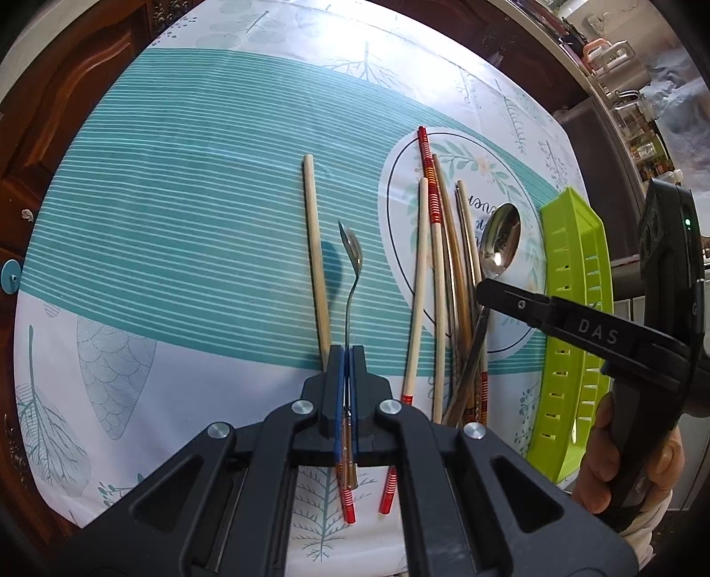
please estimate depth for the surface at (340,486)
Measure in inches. 5.2 inches
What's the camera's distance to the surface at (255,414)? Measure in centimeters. 12.7 centimeters
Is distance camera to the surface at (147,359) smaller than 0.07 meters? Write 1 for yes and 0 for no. 0
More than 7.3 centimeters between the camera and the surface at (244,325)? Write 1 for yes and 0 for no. 1
